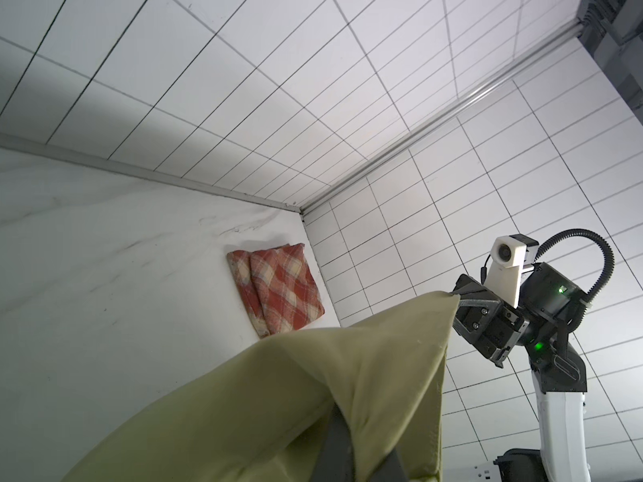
How far away from the viewer does the spot at pixel (498, 168) sit? Answer in cm.
71.4 cm
For the spot at pixel (228, 181) and the spot at pixel (152, 118), how much farther from the camera is the first? Answer in cm.
24.8 cm
Tell me how far it is between the spot at pixel (238, 253) and the spot at pixel (152, 118). Answer in cm.
28.7 cm
please estimate depth for the spot at pixel (130, 359)
Answer in cm.
42.5 cm
Estimate the distance between the camera and the spot at pixel (594, 154). Answer in cm.
60.5 cm
